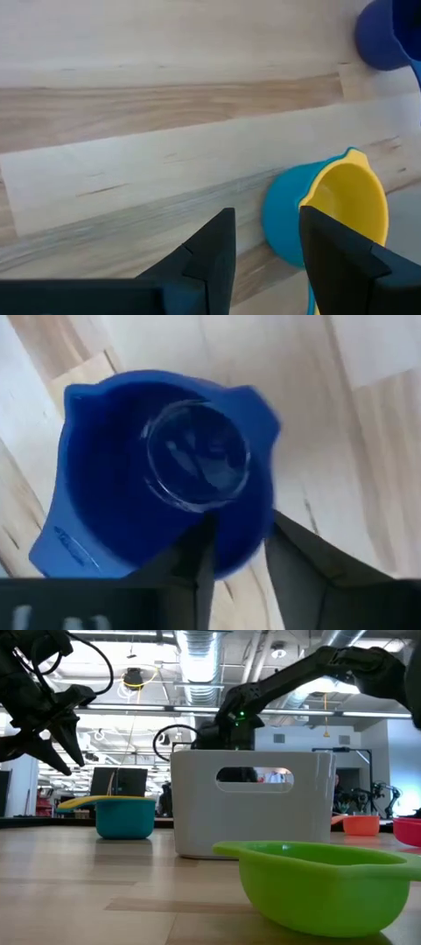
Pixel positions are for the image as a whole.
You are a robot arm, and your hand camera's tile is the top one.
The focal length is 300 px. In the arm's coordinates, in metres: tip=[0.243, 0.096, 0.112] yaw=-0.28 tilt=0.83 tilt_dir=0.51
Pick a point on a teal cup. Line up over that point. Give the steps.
Teal cup: pixel (282, 225)
Going straight down, the gripper lands at: (159, 225)
Error right in the image ≈ 0.074 m
Error up in the image ≈ -0.001 m
Image right, in the arm's axes = (cos(yaw), sin(yaw)) = (cos(-0.28), sin(-0.28)) = (0.961, -0.276)
Image up, in the arm's axes = (-sin(yaw), cos(yaw)) = (0.276, 0.961)
Move = error right × image right + error up × image up = 0.074 × (0.961, -0.276) + (-0.001) × (0.276, 0.961) = (0.071, -0.021) m
Target = tip + move = (0.243, 0.096) + (0.071, -0.021) = (0.314, 0.075) m
Distance to move = √(0.071² + (-0.021)²) = 0.074 m
Lined up to begin with (within 0.02 m)? 0.074 ≥ 0.02, so no
